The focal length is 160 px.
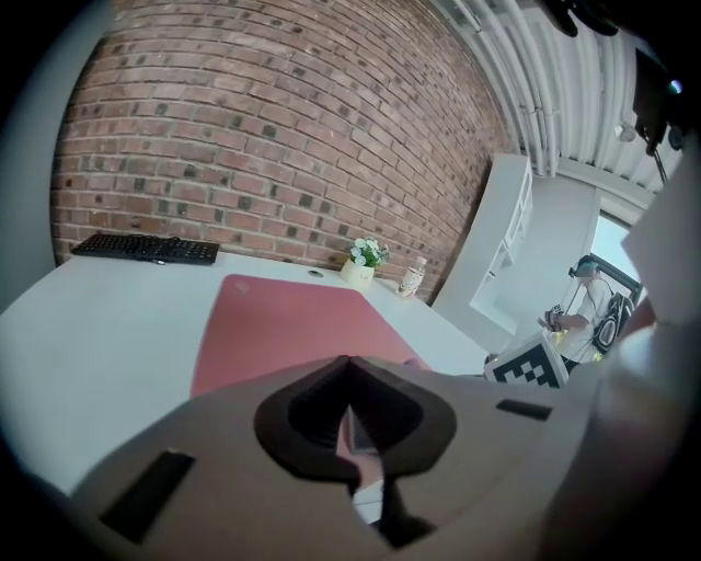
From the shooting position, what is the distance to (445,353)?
379 millimetres

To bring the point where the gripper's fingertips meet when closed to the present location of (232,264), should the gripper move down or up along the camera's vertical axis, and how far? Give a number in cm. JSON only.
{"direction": "up", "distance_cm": 9.1}

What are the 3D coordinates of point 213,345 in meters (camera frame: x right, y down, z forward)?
(-0.193, 0.097, 0.187)

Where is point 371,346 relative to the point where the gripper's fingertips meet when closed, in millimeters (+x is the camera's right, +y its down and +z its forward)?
(39, 87, 209)

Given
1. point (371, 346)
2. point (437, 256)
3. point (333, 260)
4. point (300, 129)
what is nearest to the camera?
point (371, 346)

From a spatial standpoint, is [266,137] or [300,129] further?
[300,129]

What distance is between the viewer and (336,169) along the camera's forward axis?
1.737 ft

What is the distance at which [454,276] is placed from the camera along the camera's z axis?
113.4 centimetres

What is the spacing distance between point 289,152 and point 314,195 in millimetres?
165

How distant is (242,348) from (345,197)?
1.918ft

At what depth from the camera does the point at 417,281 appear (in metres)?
0.64

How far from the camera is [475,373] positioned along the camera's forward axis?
1.081ft

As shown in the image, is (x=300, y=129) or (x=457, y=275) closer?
(x=300, y=129)

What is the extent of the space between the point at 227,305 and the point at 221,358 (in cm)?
12.5

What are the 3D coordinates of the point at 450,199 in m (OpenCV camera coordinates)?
(0.644, -0.491, 0.892)

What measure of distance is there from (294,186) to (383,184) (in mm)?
374

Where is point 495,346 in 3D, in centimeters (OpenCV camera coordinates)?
(96.4, 45.5, 82.8)

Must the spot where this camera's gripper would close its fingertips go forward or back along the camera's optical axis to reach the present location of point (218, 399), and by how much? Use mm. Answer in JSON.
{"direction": "back", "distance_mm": 61}

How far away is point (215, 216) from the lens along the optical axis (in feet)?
1.36

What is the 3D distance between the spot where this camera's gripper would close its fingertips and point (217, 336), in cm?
22.8

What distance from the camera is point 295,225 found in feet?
1.83

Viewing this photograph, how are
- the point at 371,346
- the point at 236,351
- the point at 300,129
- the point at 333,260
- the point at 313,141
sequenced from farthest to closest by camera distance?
the point at 333,260
the point at 313,141
the point at 300,129
the point at 371,346
the point at 236,351

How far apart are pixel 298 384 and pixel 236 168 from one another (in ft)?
1.91

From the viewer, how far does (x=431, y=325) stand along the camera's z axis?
512 millimetres

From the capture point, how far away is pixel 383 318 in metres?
0.45

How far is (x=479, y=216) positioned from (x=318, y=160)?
1178mm
